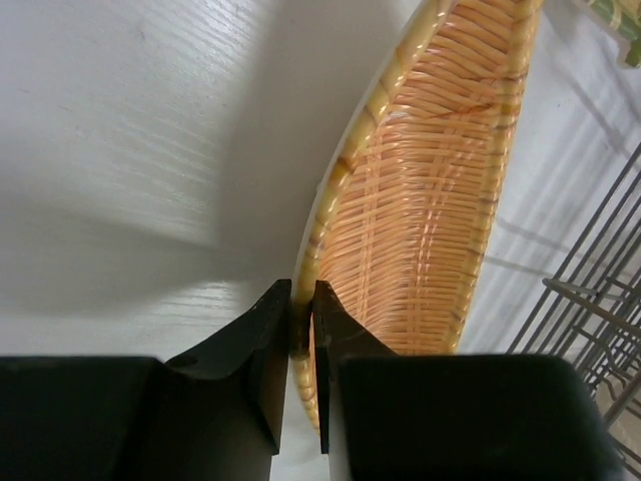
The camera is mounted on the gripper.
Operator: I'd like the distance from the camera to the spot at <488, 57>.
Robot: About 13 cm
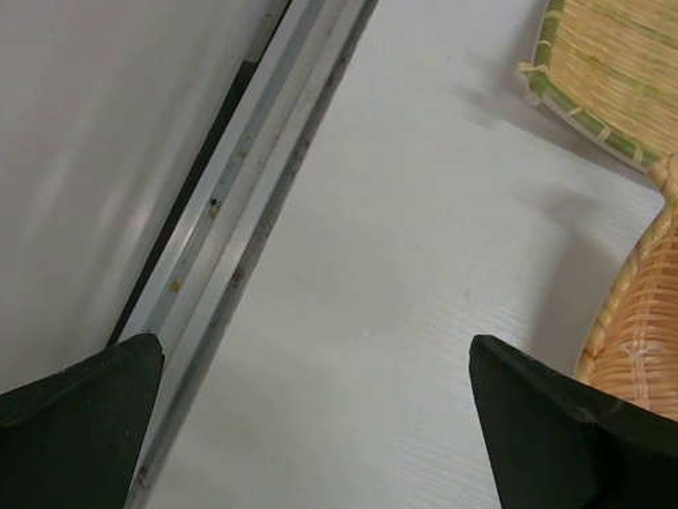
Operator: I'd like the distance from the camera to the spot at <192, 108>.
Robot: About 33 cm
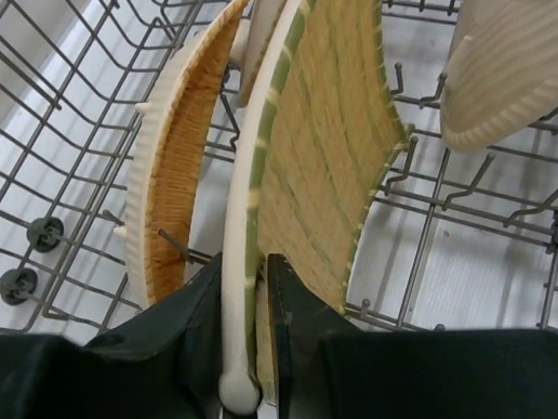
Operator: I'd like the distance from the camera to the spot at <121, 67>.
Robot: About 46 cm
